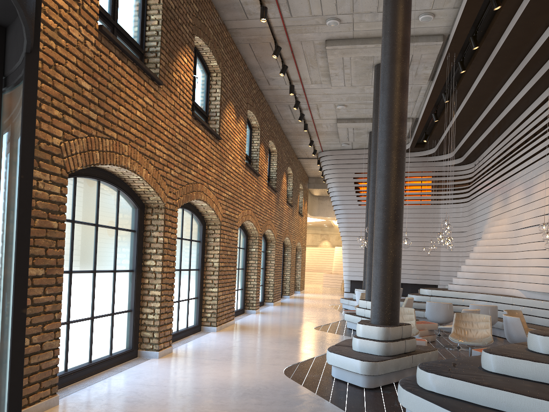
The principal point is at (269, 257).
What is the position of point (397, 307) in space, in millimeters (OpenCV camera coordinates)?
(1674, 650, 6157)

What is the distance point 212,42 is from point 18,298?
7.55 meters

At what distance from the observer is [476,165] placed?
16.5 m

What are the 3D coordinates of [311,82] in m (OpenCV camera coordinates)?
(1.09, -4.49, 12.16)

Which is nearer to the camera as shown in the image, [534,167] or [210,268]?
[210,268]

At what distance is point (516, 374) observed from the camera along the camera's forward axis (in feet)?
13.3

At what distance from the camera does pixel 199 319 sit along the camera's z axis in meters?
9.58

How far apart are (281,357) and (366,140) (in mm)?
11685

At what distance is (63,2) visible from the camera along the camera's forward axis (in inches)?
173

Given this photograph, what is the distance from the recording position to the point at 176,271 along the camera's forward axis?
8383 mm

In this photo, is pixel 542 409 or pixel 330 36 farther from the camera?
pixel 330 36

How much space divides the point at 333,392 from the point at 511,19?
24.3 feet

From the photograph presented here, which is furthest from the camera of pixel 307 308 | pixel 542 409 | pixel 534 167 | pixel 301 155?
pixel 301 155

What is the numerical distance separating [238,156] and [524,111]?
7069mm

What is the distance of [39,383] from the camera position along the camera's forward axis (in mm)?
4298

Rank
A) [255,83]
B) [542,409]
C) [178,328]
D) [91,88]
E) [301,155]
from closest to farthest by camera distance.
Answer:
1. [542,409]
2. [91,88]
3. [178,328]
4. [255,83]
5. [301,155]

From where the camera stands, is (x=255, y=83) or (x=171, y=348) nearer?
(x=171, y=348)

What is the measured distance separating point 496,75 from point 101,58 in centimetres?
879

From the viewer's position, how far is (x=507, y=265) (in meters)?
11.8

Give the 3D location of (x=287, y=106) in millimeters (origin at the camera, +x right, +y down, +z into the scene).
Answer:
(540, -4493, 14104)

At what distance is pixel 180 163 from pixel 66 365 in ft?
11.6

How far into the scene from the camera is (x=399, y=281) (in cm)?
617

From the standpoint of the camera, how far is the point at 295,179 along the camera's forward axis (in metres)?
20.4
